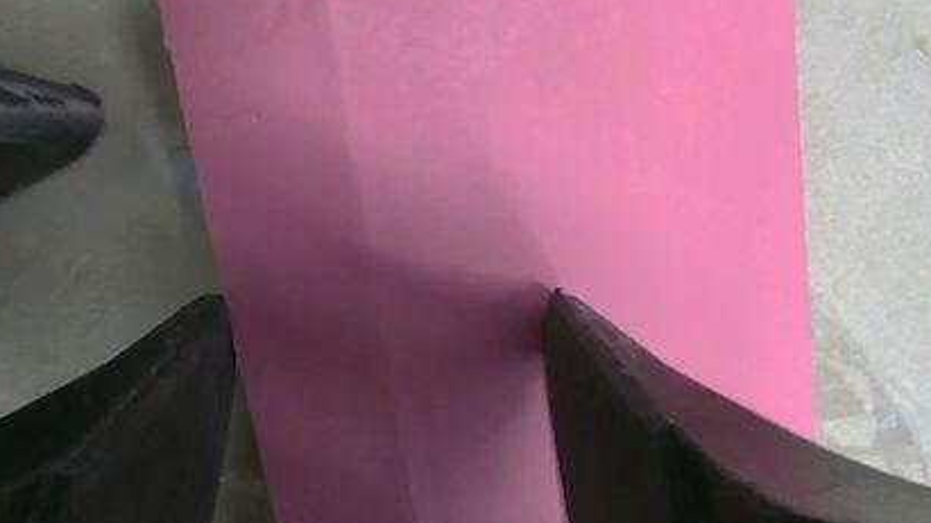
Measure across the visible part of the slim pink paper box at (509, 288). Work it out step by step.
Real span ~ 10.1 cm
Endpoints: (235, 333), (803, 240)
Span in the image = sqrt((803 - 235)**2 + (333 - 240)**2) = 576 px
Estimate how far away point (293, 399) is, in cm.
14.5
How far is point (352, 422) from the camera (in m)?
0.146
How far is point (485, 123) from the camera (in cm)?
14.0
